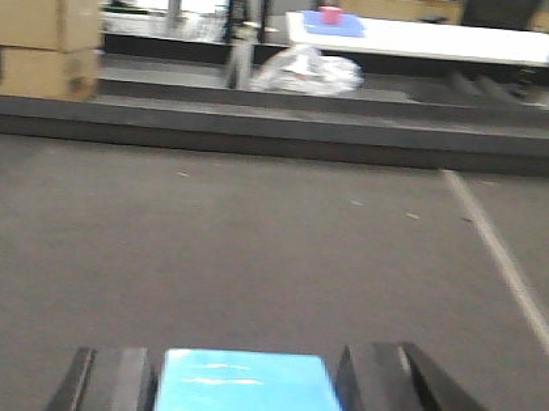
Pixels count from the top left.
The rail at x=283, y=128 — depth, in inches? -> About 48.2 in.
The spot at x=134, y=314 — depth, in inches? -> About 29.3 in.
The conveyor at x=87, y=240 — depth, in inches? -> About 33.3 in.
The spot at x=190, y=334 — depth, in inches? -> About 29.7 in.
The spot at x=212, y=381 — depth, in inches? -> About 3.9 in.
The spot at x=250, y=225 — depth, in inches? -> About 36.4 in.
